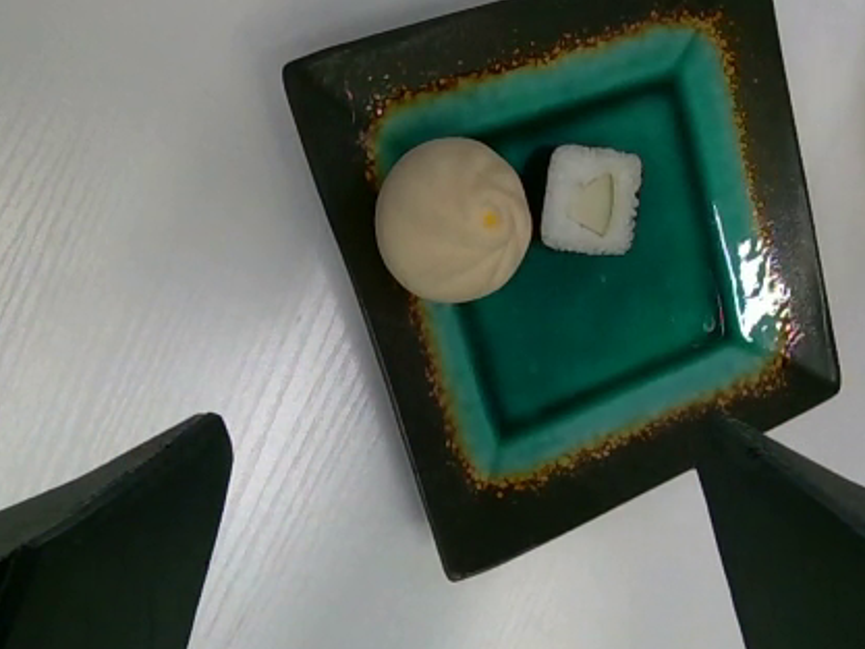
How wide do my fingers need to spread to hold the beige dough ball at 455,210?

5.4 centimeters

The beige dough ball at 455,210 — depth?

Depth: 27.3 centimeters.

